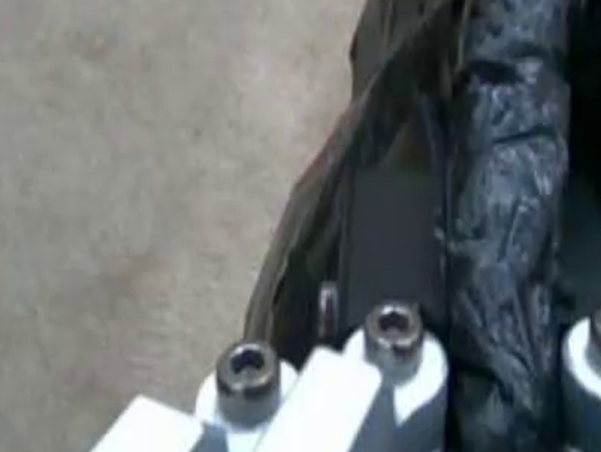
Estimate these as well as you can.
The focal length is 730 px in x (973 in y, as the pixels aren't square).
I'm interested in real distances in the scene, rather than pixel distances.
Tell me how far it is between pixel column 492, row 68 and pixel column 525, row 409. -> 3.4 cm
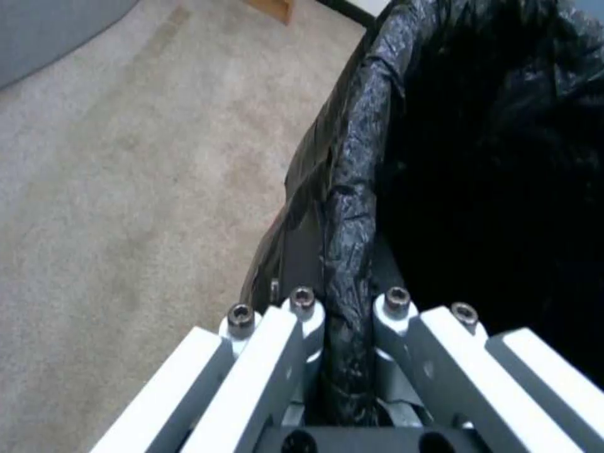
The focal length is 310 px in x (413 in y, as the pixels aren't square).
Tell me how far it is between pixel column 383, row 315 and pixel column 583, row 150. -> 16.5 cm
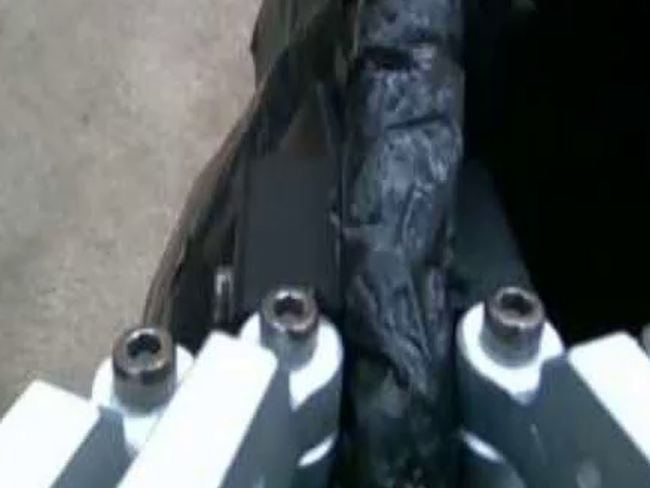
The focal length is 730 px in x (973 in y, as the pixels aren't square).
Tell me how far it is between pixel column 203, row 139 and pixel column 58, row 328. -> 18.0 cm
